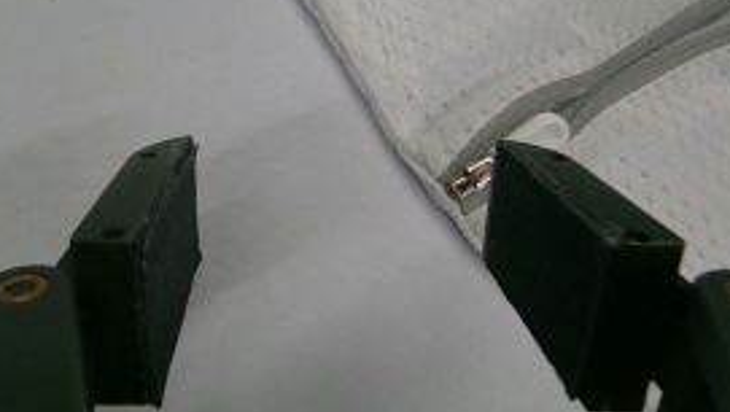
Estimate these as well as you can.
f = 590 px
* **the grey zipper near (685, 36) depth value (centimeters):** 20.2
